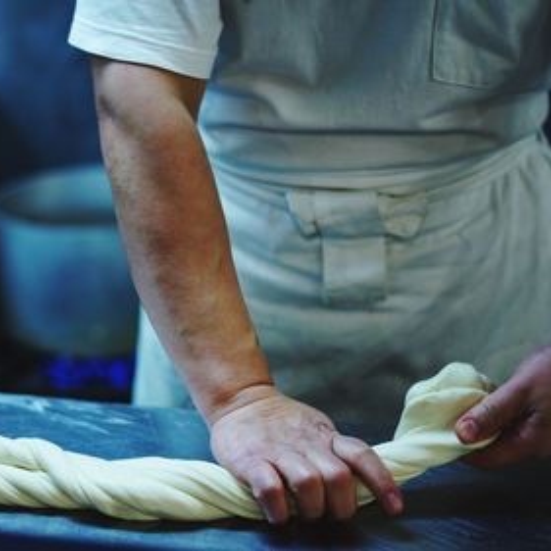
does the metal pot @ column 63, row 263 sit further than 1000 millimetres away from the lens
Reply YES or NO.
YES
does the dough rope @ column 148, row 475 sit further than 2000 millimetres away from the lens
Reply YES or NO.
NO
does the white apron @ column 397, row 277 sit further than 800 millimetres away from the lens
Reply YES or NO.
YES
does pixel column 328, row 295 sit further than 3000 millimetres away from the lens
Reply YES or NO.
NO
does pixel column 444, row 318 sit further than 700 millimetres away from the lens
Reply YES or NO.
YES
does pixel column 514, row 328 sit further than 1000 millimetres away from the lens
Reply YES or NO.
YES
